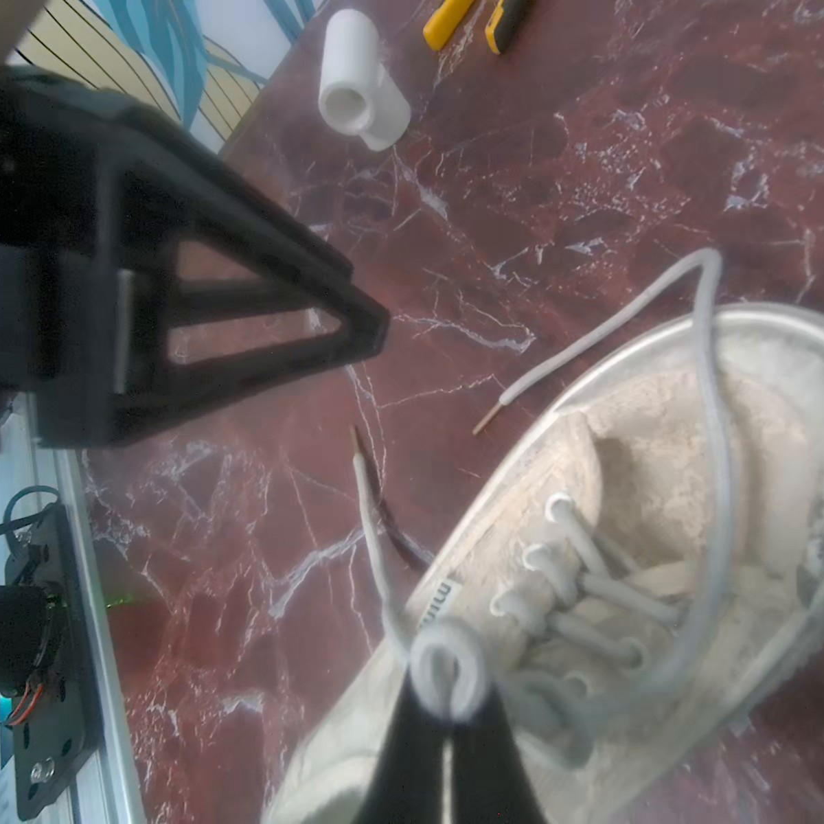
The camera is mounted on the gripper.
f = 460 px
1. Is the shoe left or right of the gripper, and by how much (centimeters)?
Approximately 6.8cm right.
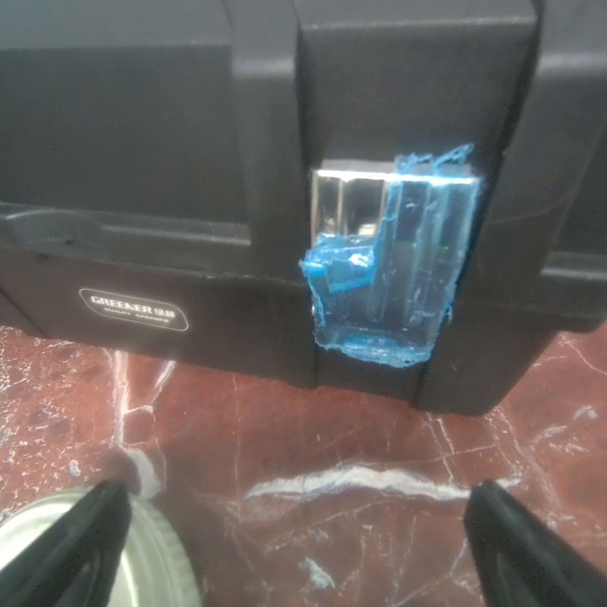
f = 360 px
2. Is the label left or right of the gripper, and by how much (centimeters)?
Approximately 8.6cm left.
